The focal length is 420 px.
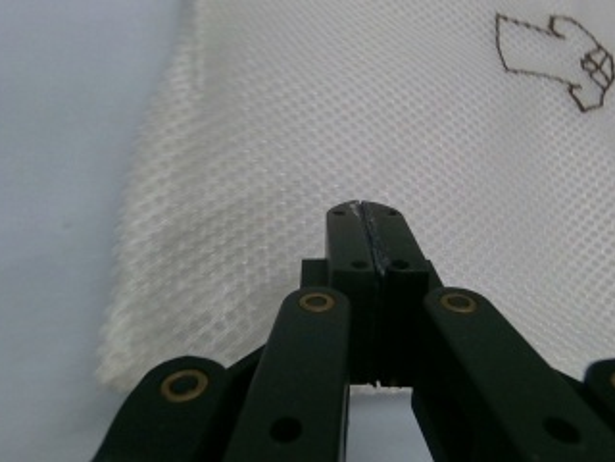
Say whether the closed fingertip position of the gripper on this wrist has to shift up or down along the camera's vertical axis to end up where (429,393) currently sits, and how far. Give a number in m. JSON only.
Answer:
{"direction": "down", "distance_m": 0.027}

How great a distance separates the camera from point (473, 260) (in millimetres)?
162

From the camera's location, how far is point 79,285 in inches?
4.86

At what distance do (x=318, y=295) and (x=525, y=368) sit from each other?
0.117 feet

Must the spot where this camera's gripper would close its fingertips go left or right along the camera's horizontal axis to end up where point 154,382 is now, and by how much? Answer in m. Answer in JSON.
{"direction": "left", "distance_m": 0.035}

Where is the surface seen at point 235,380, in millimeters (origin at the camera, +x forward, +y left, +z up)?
(63, 11, -22)

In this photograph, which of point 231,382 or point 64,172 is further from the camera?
point 64,172

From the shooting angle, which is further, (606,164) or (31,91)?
(606,164)

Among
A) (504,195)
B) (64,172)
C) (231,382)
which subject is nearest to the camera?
(231,382)

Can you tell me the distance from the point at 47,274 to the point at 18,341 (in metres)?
0.019

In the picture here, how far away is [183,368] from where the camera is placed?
2.48 inches

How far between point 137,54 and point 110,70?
1.1 cm

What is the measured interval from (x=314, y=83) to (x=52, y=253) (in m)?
0.111

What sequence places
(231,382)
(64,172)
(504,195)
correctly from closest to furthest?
(231,382) < (64,172) < (504,195)

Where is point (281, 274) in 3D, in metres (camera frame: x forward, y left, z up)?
(0.141, 0.009, -0.015)

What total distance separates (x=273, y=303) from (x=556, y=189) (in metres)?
0.139

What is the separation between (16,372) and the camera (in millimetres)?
113

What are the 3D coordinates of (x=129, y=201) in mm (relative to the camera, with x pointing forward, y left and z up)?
(134, 57, 9)

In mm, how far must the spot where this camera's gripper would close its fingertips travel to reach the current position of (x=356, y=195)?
50

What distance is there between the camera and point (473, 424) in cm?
5.6

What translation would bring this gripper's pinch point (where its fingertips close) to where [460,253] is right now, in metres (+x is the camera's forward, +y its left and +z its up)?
(0.051, -0.047, -0.007)

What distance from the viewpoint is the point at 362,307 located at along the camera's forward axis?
8.2 centimetres

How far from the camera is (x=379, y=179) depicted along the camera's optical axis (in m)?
0.163

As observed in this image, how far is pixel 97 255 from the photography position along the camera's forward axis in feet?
0.417

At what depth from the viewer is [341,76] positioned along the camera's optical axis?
17.4 centimetres

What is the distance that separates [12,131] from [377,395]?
14.3cm

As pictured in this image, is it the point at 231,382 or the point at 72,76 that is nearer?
the point at 231,382
